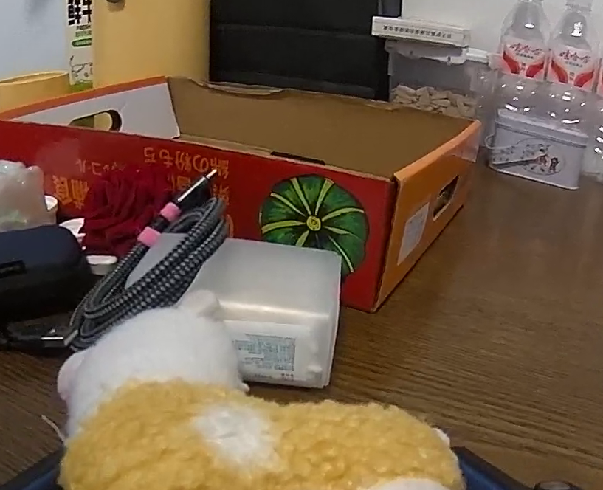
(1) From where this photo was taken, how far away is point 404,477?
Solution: ~96 mm
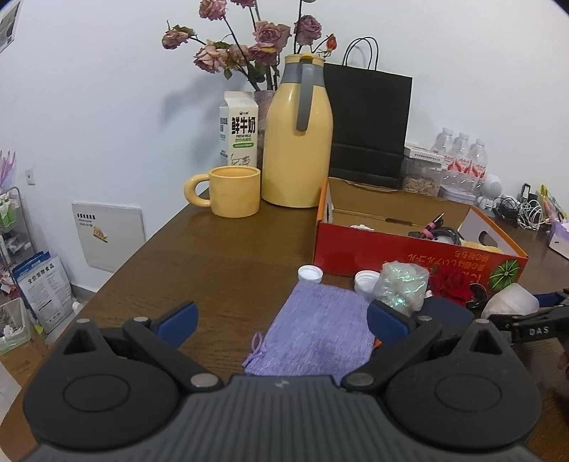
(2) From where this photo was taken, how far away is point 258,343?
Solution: ~219 mm
